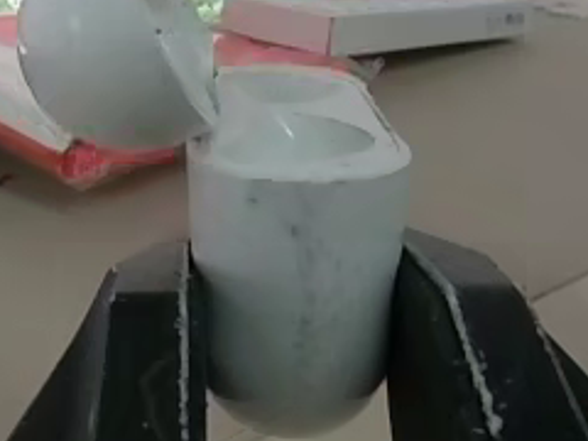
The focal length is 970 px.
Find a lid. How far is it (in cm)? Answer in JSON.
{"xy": [111, 37], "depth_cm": 8.0}
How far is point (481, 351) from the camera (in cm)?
7.2
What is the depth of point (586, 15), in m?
0.63
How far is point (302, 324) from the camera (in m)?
0.08
